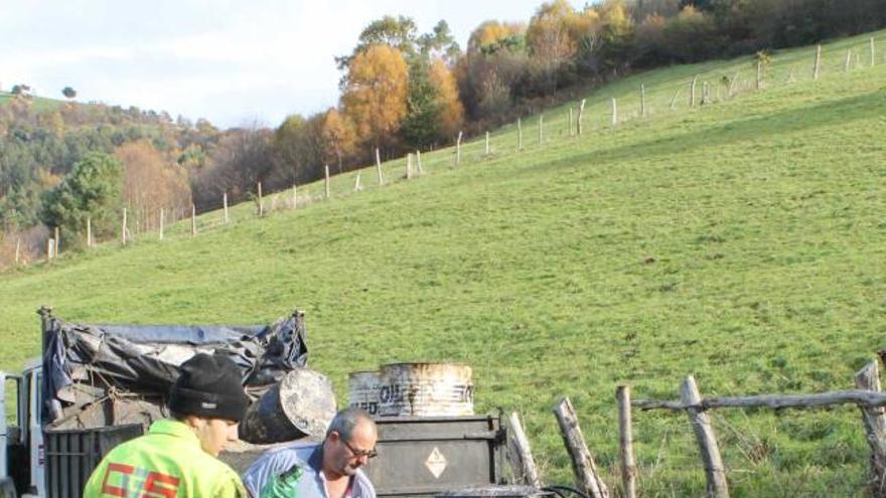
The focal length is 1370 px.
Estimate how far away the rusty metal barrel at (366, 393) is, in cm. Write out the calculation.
Edge pixels: (372, 370), (372, 414)
Real size ≈ 37.8 cm
Apparent size = 414 − 370 = 44 px
Distance from the camera = focal length × real size ÷ apparent size = 1370 × 37.8 ÷ 44 = 1177.0 cm
